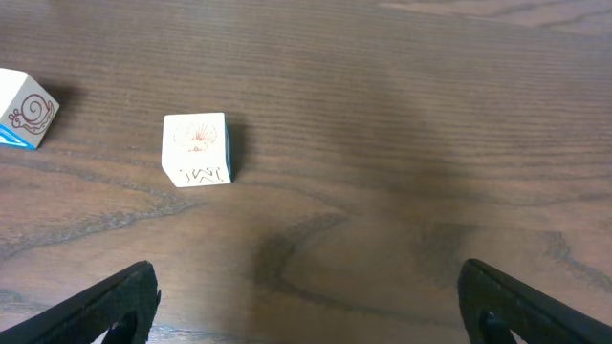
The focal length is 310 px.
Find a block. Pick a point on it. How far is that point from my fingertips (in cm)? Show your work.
Where the fingertips would meet: at (302, 284), depth ≈ 9.5 cm
Block: at (29, 106), depth ≈ 16.0 cm
Ahead = object depth − fingertip depth = 16.0 − 9.5 = 6.5 cm
Right of the fingertips ≈ -14.2 cm
Down from the fingertips ≈ -6.8 cm
Distance = √(ahead² + right² + down²) = √(6.5² + (-14.2)² + (-6.8)²) = 17.0 cm
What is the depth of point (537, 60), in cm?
24.4
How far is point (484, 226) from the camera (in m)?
0.18
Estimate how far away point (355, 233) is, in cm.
17.2
